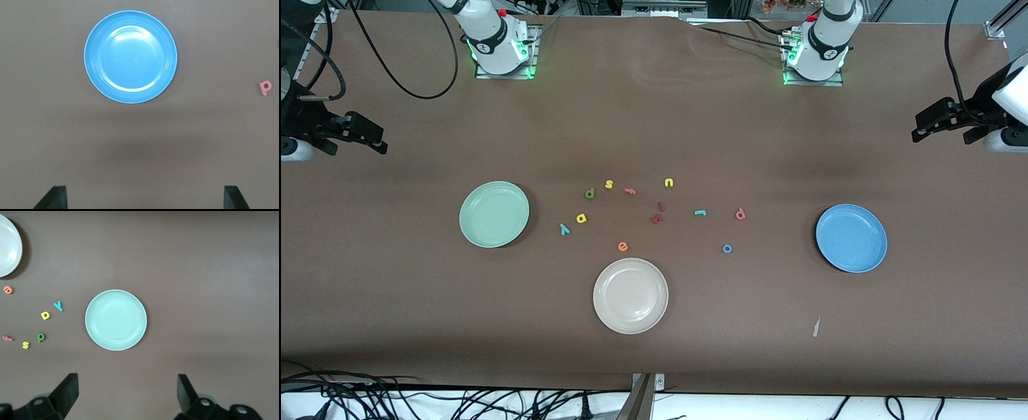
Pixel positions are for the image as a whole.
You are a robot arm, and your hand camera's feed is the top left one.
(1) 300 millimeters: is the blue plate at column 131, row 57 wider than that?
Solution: No.
